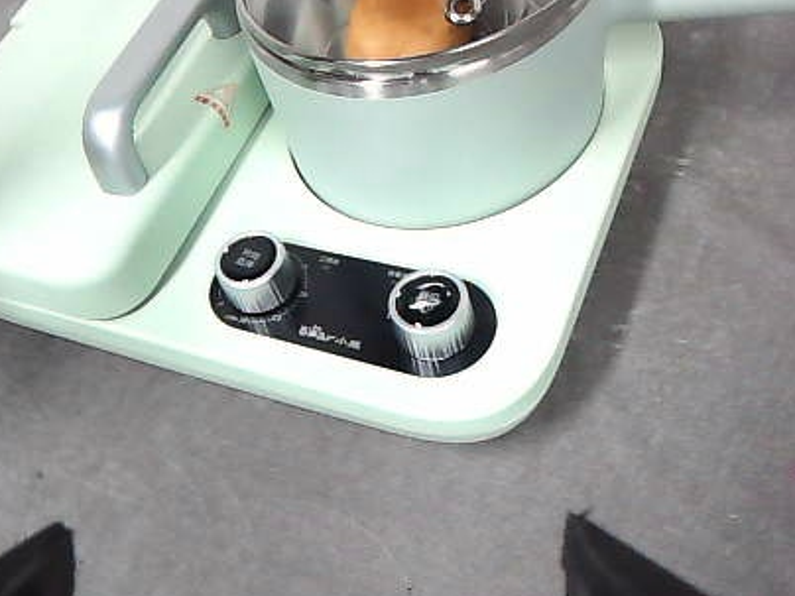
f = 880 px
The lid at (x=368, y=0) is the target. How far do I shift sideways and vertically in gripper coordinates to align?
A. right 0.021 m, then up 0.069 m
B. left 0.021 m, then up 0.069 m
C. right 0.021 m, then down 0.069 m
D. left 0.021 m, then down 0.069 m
A. right 0.021 m, then up 0.069 m
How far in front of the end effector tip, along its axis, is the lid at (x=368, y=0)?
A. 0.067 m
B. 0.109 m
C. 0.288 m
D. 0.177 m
C. 0.288 m
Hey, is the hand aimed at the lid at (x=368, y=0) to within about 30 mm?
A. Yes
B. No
B. No
